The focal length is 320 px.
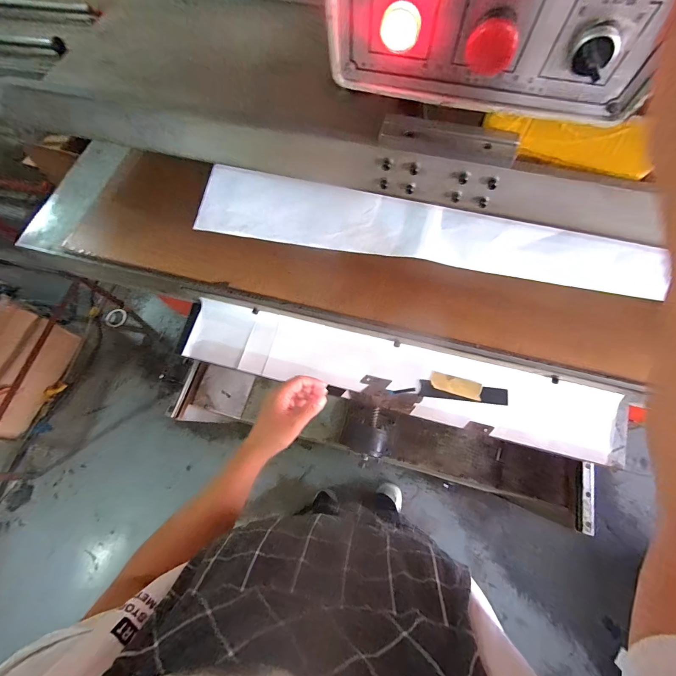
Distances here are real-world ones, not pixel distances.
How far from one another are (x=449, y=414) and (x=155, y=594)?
1.596 feet

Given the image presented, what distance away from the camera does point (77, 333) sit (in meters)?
1.510

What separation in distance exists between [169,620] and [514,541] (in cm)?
132.7

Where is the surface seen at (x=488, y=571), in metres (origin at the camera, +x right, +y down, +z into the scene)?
(0.562, 0.874, 1.211)

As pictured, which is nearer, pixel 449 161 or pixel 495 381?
pixel 449 161

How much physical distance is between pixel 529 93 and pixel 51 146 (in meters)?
1.795

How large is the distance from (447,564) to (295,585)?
12.7 centimetres

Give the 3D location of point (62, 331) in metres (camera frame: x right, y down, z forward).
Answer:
(-1.157, -0.028, 1.363)

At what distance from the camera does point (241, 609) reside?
0.223m

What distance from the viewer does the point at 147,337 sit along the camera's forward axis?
1644 millimetres

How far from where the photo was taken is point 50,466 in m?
1.393

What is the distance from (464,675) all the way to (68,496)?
1.768m

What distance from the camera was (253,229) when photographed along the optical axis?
647 millimetres

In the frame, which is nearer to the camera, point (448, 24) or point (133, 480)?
point (448, 24)

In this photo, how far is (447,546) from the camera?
4.322ft

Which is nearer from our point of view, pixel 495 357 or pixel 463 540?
pixel 495 357

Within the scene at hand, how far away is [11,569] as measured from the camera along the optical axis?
1288mm

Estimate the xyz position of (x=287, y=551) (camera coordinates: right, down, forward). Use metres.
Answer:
(-0.044, 0.185, 0.280)

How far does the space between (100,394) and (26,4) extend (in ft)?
6.114

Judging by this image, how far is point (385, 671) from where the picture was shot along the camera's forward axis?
18.9 cm

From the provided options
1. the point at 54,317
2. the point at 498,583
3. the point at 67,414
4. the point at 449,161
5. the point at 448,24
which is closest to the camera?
the point at 448,24

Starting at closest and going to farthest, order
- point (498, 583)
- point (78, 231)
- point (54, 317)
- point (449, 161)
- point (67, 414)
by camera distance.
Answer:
point (449, 161) → point (78, 231) → point (498, 583) → point (54, 317) → point (67, 414)

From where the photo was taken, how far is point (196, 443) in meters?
1.495
